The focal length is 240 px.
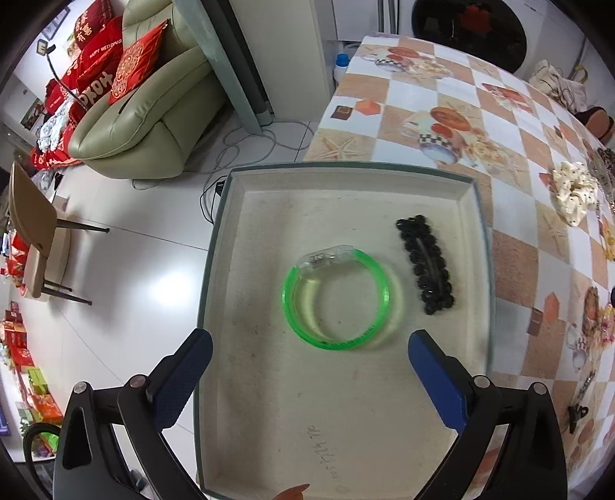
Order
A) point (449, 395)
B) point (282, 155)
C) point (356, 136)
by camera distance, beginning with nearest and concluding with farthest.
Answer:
point (449, 395) < point (356, 136) < point (282, 155)

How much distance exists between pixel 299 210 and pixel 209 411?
0.601 feet

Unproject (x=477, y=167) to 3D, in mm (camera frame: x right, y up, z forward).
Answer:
(175, 100, 188)

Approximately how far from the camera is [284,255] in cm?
19.0

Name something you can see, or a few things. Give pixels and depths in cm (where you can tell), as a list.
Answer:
- olive leather sofa (146, 112): 45.1 cm
- tan chair (30, 239)

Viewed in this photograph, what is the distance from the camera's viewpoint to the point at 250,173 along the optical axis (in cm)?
18.4

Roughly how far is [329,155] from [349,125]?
0.05 metres

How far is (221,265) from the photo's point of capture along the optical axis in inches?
7.01

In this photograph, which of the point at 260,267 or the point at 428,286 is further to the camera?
the point at 260,267

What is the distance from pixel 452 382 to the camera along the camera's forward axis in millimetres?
64

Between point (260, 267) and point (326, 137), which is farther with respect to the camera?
point (326, 137)

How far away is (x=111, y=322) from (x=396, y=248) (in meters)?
1.30

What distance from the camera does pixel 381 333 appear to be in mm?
163

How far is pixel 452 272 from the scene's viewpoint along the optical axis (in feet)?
0.55

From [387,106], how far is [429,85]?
0.09 metres

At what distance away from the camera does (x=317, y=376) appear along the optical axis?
6.35 inches

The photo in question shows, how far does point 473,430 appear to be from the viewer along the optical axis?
0.04 metres

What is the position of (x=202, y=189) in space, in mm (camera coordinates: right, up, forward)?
(-466, 319, 920)
